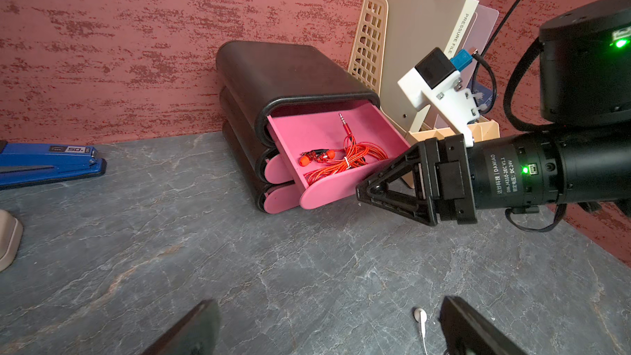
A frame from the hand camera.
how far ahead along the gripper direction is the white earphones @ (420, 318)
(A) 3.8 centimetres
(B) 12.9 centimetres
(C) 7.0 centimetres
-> (B)
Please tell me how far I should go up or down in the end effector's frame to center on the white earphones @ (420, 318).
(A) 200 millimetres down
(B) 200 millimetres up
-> (A)
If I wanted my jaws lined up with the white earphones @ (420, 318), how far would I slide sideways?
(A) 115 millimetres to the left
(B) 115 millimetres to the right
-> (B)
